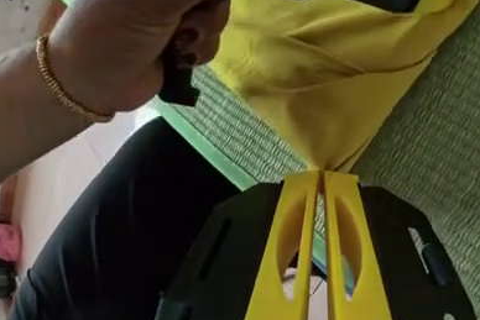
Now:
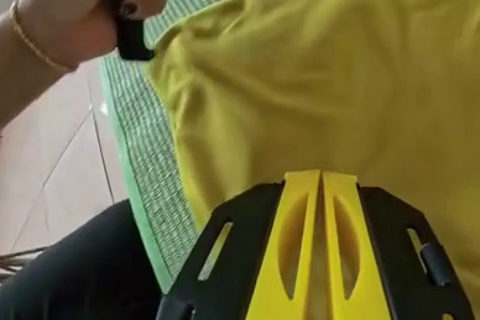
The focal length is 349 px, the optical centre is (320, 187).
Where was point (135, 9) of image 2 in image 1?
moved
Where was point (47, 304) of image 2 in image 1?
[94, 239]
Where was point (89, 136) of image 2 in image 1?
hidden
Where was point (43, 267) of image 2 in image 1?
[87, 212]
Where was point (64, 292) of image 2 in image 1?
[110, 220]
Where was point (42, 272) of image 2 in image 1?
[86, 216]
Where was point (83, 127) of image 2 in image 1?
hidden
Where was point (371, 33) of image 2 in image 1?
out of view
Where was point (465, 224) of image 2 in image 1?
out of view
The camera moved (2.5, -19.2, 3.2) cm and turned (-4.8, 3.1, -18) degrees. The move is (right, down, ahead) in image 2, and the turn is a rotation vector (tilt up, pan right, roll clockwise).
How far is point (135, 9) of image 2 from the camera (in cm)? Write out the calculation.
In image 1: it moved, so can't triangulate
Depth ≈ 18.6 cm
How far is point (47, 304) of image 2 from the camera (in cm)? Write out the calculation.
In image 1: (94, 239)
Lens distortion: too large to triangulate
Depth ≈ 32.0 cm
